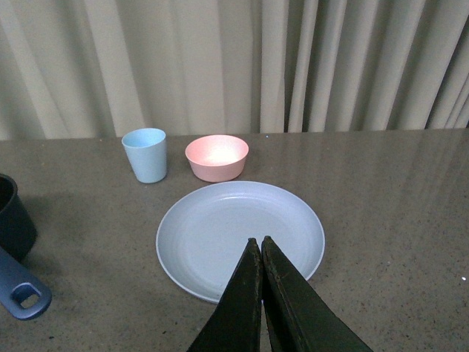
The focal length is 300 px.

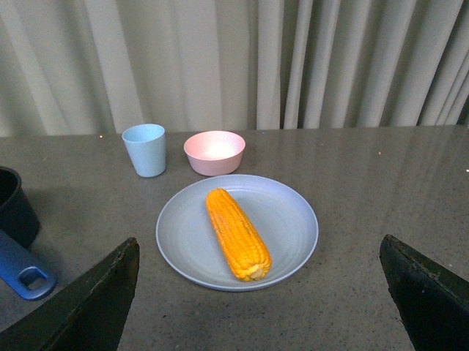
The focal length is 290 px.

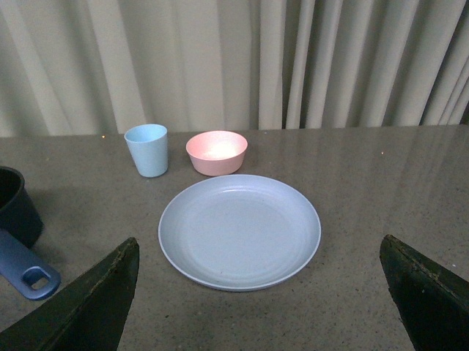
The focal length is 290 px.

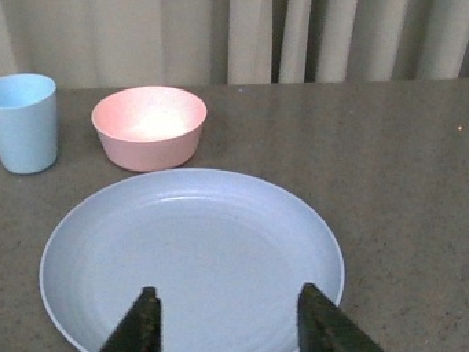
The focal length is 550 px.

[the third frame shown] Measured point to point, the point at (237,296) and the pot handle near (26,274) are 216 millimetres apart.
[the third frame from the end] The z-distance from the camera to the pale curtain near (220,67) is 641 millimetres.
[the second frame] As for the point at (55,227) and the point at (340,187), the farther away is the point at (340,187).
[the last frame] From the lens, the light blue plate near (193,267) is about 432 millimetres away.
